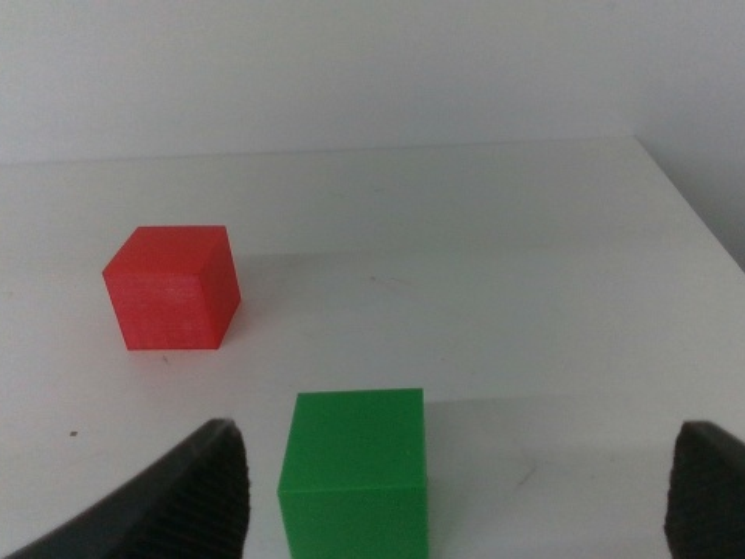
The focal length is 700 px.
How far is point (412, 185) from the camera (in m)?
0.57
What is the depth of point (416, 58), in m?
0.59
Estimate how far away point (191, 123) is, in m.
0.61
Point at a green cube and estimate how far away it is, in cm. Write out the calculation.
Pixel: (353, 482)
Opposite edges: (281, 477), (425, 473)
Apparent size = sqrt((425 - 281)**2 + (477 - 473)**2) = 144 px
Physical size ~ 4.9 cm
Depth = focal length * physical size / apparent size = 700 * 4.9 / 144 = 23.8 cm
